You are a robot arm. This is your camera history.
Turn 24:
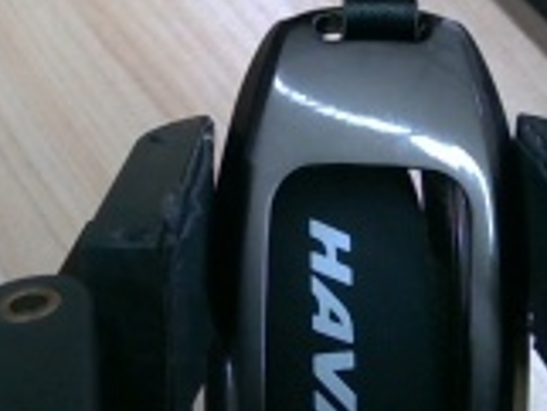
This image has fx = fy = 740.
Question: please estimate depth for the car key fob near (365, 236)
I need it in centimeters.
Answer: 8.6

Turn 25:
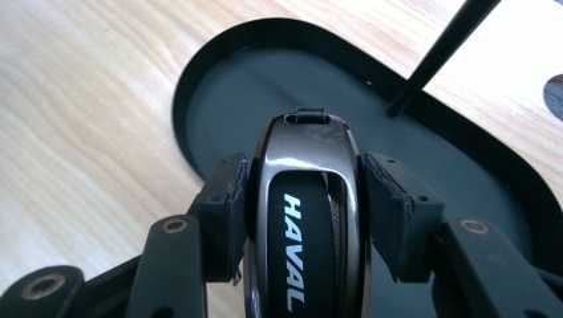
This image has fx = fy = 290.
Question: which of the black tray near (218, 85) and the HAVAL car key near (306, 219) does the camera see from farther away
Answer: black tray

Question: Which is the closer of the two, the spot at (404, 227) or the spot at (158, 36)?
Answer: spot at (404, 227)

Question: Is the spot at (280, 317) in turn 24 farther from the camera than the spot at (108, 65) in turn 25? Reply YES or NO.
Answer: NO.

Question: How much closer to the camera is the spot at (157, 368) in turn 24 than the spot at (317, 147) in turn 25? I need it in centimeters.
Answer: 2.3

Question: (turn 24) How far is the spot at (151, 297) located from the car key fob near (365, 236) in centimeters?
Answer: 2.7

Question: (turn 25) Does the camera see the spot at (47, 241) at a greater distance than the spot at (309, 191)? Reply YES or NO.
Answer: YES.

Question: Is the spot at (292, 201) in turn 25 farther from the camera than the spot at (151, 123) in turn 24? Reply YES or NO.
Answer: NO.

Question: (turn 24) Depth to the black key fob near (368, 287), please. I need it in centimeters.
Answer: 8.5

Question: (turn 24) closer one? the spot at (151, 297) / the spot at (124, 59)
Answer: spot at (151, 297)

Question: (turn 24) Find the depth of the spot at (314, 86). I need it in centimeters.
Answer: 9.2

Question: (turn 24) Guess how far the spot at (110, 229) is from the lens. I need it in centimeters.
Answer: 7.4

